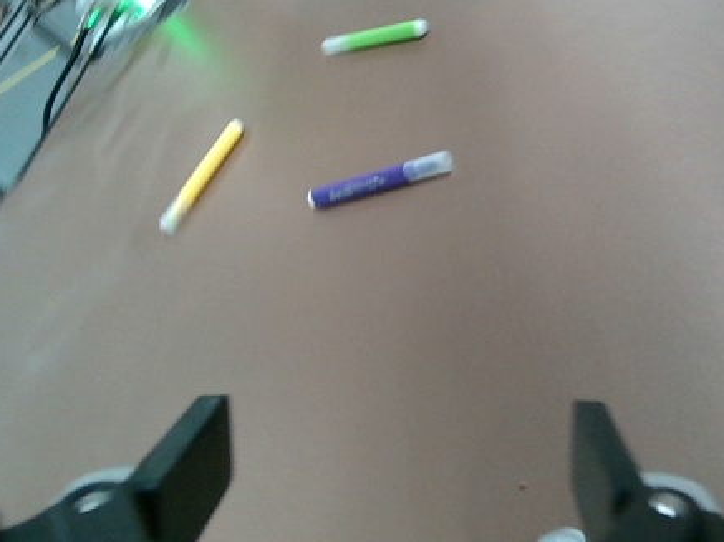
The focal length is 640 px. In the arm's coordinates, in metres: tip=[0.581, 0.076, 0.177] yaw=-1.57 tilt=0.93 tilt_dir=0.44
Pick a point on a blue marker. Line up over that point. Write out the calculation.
Blue marker: pixel (433, 166)
Going straight down, the gripper lands at: (623, 540)
Error right in the image ≈ -0.096 m
Error up in the image ≈ 0.262 m
Image right, in the arm's axes = (cos(yaw), sin(yaw)) = (cos(-1.57), sin(-1.57)) = (0.001, -1.000)
Image up, in the arm's axes = (-sin(yaw), cos(yaw)) = (1.000, 0.001)
Move = error right × image right + error up × image up = -0.096 × (0.001, -1.000) + 0.262 × (1.000, 0.001) = (0.262, 0.096) m
Target = tip + move = (0.581, 0.076) + (0.262, 0.096) = (0.843, 0.172) m
Length of the move = √(0.262² + 0.096²) = 0.279 m
Lined up before the move (within 0.02 m)? 0.279 ≥ 0.02, so no
